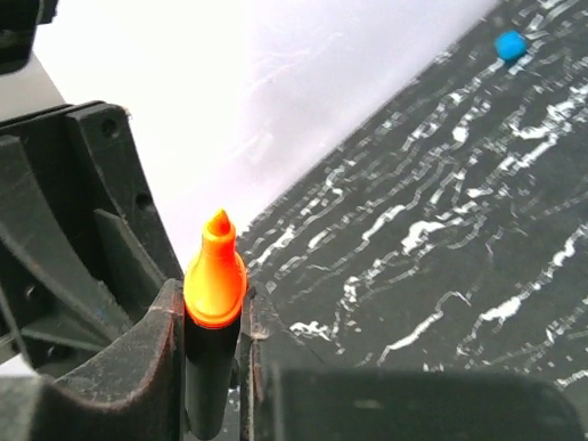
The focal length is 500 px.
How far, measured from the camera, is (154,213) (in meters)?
0.195

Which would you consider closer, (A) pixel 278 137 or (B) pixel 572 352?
(B) pixel 572 352

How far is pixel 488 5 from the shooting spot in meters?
0.717

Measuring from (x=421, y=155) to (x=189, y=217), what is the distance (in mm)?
323

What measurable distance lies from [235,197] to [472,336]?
42.0 cm

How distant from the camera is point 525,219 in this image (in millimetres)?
410

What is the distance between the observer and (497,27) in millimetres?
655

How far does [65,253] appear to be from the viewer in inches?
6.53

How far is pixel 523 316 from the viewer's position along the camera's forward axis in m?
0.350

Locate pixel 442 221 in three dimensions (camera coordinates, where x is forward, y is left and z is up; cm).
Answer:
(46.3, -13.3, -0.1)

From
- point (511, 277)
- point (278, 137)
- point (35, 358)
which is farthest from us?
point (278, 137)

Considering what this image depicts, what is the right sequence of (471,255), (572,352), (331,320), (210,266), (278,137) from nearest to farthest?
(210,266)
(572,352)
(471,255)
(331,320)
(278,137)

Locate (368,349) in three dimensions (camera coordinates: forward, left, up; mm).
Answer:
(408, -60, -105)

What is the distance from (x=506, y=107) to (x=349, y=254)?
0.219 meters

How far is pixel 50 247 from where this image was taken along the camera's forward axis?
0.164m

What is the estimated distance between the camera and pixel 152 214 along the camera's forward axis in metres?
0.194

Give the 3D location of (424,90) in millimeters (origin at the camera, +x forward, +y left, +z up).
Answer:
(656, -164, 166)

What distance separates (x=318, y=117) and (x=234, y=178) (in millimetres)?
146

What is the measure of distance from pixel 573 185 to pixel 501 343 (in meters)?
0.147

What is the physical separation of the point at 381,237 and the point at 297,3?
340mm

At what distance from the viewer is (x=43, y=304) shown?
18.3 centimetres

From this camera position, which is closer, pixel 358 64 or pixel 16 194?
pixel 16 194

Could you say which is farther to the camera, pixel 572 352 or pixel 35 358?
pixel 572 352
